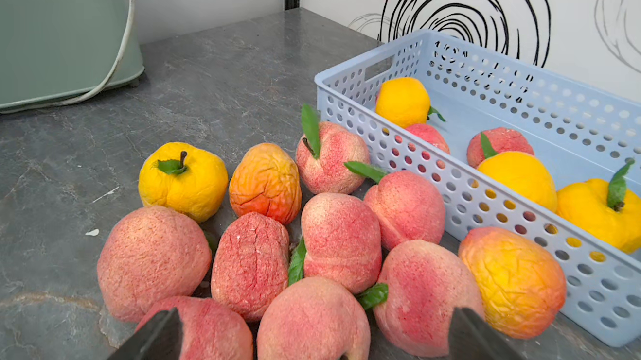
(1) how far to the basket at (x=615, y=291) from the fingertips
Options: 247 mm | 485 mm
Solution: 247 mm
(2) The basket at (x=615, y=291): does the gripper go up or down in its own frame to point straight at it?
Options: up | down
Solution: down
